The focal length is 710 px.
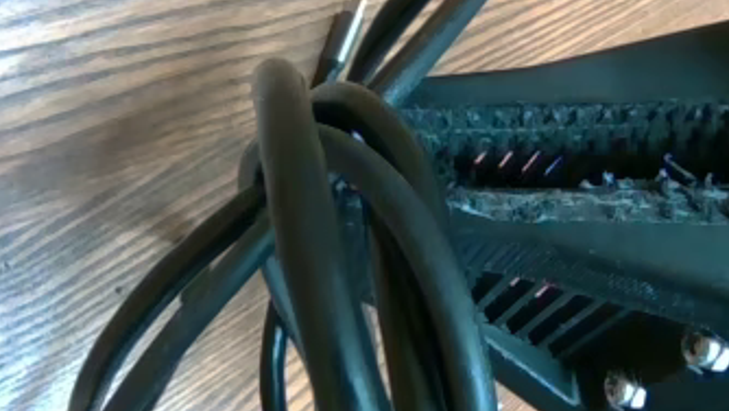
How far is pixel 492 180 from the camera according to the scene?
0.109 metres

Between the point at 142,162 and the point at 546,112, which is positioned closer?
the point at 546,112

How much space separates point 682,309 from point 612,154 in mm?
27

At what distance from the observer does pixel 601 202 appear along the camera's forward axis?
0.301 ft

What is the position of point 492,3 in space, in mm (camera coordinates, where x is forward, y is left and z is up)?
(350, -64, 101)

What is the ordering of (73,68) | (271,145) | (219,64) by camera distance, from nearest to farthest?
1. (271,145)
2. (73,68)
3. (219,64)

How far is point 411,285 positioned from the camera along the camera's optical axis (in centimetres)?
7.4

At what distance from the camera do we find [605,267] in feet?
0.294

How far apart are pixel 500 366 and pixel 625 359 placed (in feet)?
0.068

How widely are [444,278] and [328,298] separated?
0.040ft

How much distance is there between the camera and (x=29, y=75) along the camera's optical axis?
229 millimetres

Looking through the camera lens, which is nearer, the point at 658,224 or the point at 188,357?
the point at 658,224

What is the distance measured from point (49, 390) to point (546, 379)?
0.615 feet

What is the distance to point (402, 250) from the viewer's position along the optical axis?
74 millimetres

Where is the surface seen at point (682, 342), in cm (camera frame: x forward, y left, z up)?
(10.2, -4.8, -2.1)

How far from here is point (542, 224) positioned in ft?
0.299

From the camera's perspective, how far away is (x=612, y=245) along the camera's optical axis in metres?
0.088

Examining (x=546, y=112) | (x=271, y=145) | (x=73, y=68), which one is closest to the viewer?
(x=271, y=145)

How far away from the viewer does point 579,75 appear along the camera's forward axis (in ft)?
0.338

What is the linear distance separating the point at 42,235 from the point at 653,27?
38.3cm

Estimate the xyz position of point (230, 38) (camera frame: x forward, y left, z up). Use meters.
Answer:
(0.267, 0.048, 0.061)

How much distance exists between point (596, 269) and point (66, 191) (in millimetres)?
196

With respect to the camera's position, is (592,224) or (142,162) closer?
(592,224)
